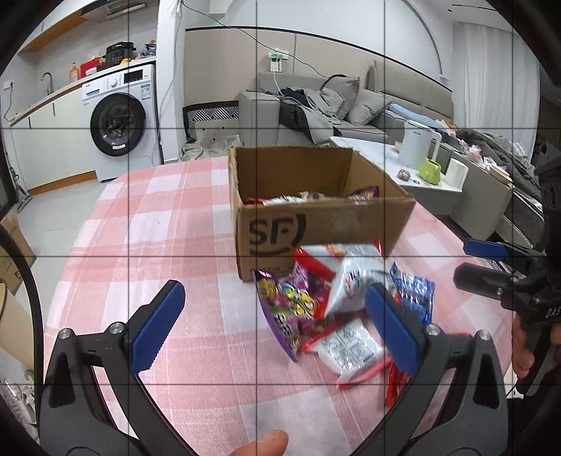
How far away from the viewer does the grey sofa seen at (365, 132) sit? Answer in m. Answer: 1.71 metres
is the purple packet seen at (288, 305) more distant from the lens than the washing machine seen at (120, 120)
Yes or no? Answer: no
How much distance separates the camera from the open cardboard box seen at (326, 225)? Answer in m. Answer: 0.23 metres
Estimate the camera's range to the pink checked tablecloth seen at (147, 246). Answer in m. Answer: 0.30 metres
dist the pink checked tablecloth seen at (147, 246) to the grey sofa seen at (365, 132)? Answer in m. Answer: 1.93 metres
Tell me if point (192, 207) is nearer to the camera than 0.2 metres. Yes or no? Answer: no
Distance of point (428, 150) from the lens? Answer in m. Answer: 0.94 metres
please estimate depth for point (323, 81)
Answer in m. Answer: 2.05 metres
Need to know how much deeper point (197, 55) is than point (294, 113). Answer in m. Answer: 0.23 metres
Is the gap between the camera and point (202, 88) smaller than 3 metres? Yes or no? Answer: yes
